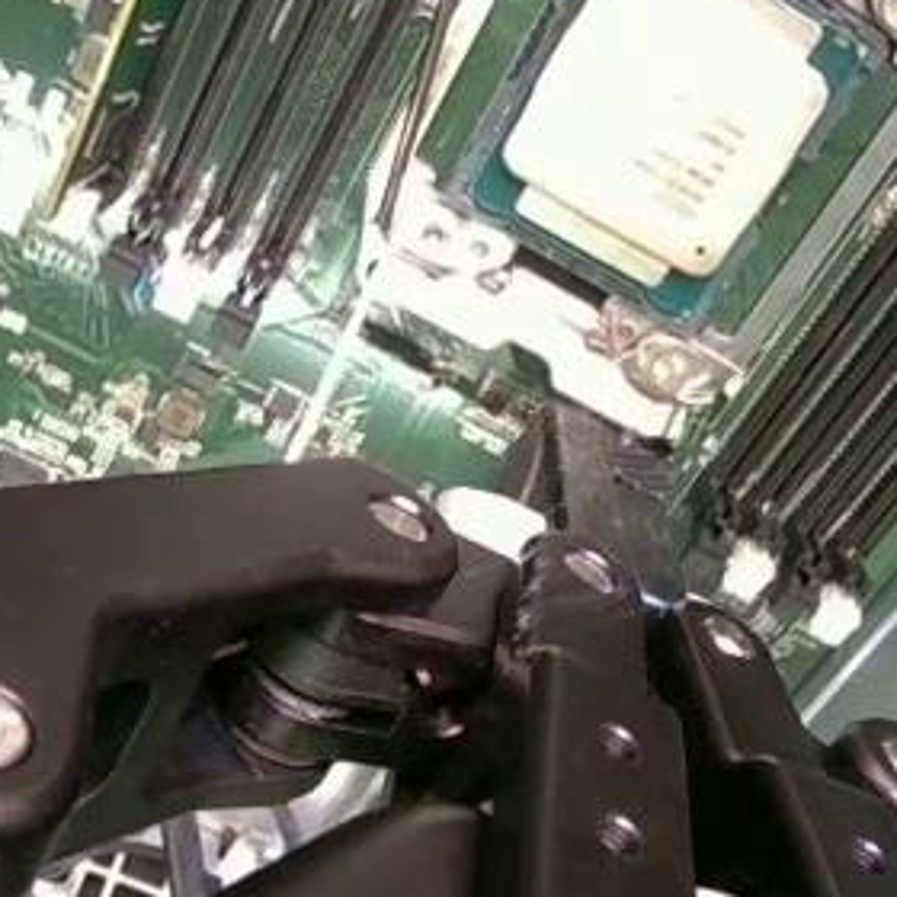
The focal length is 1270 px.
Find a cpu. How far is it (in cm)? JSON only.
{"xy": [667, 104], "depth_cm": 20.4}
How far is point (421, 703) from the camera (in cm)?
11.5
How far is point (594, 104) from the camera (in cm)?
20.4
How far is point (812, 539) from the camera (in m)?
0.24
